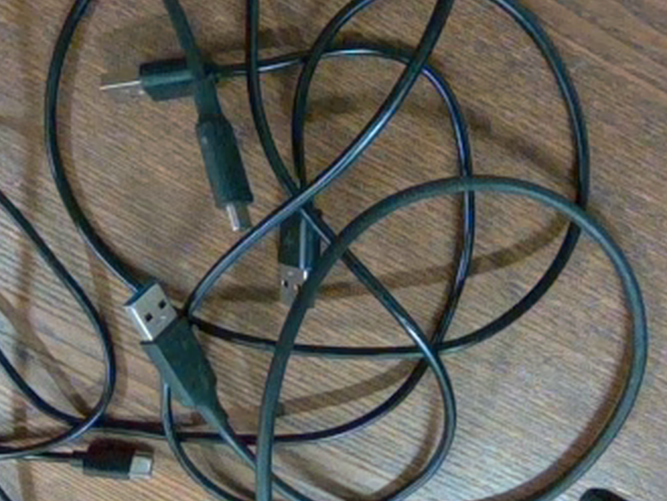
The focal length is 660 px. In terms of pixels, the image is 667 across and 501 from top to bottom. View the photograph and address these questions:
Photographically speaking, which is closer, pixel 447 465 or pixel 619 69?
pixel 619 69

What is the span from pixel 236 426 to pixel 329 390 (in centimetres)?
3.4

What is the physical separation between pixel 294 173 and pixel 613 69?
9.2cm

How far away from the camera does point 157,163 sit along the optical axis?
200 millimetres

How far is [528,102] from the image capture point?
19.2 centimetres

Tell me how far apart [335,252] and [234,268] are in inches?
1.38

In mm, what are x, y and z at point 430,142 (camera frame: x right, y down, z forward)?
(27, -31, 195)

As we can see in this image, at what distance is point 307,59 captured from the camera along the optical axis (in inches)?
7.46

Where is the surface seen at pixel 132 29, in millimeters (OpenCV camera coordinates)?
(-60, -65, 192)

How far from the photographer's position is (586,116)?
0.192 metres

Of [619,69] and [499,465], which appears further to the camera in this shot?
[499,465]

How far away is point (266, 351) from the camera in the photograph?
0.687 feet

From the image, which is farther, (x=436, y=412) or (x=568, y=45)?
(x=436, y=412)

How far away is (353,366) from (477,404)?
1.59 inches

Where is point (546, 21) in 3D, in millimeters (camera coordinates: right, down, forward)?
(57, -62, 188)

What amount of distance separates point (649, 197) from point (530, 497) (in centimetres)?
9.9

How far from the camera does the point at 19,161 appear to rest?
0.660 feet

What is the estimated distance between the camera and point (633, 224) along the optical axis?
0.197 meters

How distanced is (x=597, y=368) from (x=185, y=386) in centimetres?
12.4

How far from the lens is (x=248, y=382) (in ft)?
0.695

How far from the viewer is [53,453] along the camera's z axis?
21.9cm
